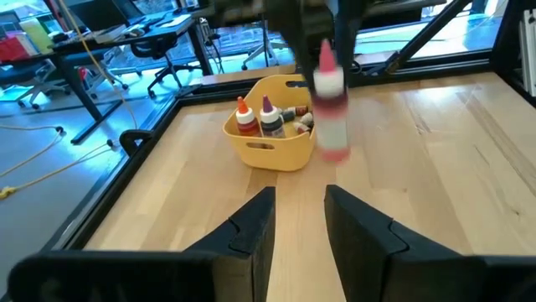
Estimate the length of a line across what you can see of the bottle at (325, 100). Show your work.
Real size ≈ 3.1 cm
Edges: (312, 101), (347, 99)
Apparent size = √((347 - 312)² + (101 - 99)²) = 35 px
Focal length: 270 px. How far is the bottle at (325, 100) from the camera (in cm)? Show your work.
Depth = focal length · real size / apparent size = 270 · 3.1 / 35 = 23.9 cm
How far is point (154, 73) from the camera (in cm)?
339.4
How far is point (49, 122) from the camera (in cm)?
301.1
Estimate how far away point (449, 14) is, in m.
0.489
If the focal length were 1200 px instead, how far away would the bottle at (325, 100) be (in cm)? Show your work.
Depth = focal length · real size / apparent size = 1200 · 3.1 / 35 = 106.3 cm
